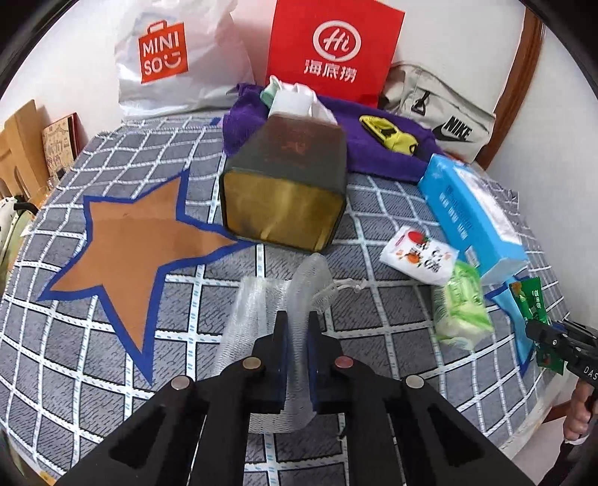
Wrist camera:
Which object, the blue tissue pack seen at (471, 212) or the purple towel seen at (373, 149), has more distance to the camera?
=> purple towel
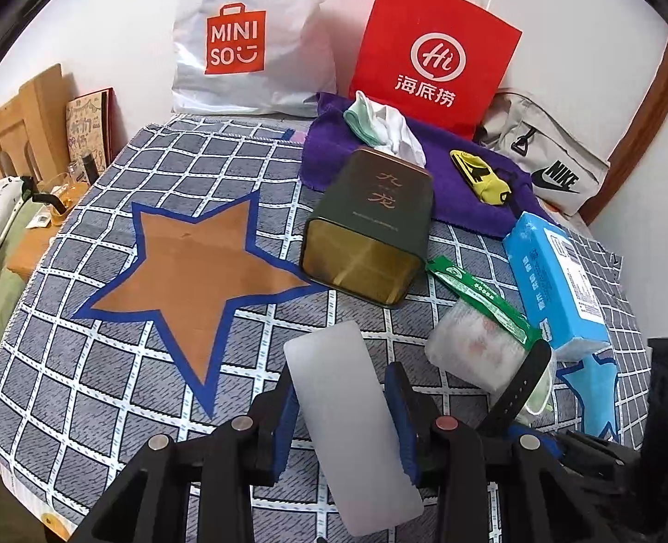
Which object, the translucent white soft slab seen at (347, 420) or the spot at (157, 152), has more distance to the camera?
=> spot at (157, 152)
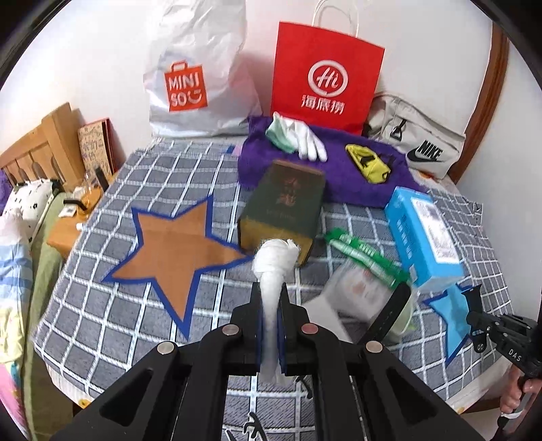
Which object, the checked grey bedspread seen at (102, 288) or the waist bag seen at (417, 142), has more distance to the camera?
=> waist bag
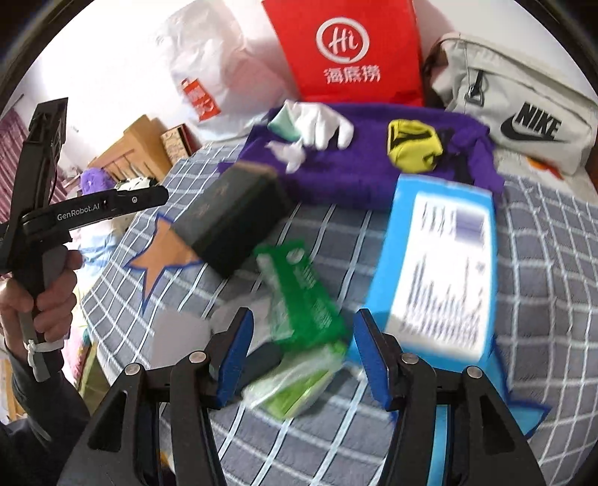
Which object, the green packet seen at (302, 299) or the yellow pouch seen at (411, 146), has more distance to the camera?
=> yellow pouch
